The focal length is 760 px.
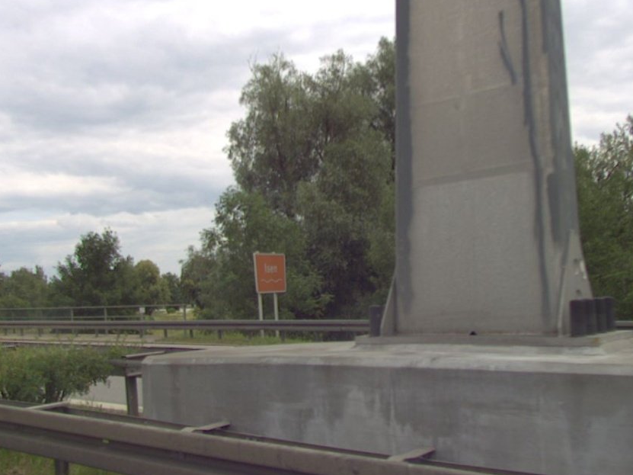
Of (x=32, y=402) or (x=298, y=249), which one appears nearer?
(x=32, y=402)

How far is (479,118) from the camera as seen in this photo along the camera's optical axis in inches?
158

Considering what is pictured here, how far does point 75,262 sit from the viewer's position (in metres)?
55.4

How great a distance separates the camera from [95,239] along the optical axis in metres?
52.6

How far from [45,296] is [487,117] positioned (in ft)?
174

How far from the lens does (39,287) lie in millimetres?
52905

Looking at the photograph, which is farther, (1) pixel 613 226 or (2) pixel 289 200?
(2) pixel 289 200

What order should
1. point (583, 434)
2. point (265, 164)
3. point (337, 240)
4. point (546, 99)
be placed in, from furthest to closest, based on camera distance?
point (265, 164), point (337, 240), point (546, 99), point (583, 434)

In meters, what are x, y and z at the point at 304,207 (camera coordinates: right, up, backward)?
(-0.78, 1.66, -44.40)

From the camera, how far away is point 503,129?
3.91 meters

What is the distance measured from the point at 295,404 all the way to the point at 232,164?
150 feet

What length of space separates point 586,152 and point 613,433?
121 ft

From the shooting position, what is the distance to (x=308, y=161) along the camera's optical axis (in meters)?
48.4

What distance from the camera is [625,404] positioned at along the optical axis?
119 inches

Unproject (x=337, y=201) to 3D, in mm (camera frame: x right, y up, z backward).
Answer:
(1153, 2022, -45870)

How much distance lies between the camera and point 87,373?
6.72 meters

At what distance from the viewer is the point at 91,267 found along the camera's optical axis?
52.2m

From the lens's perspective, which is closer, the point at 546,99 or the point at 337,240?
the point at 546,99

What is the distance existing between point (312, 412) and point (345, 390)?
461 cm

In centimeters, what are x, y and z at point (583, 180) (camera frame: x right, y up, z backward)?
(1324, 269, -3899)

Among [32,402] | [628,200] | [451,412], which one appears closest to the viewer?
[451,412]

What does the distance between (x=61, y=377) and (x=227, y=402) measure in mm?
3110

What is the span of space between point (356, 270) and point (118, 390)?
1726 inches
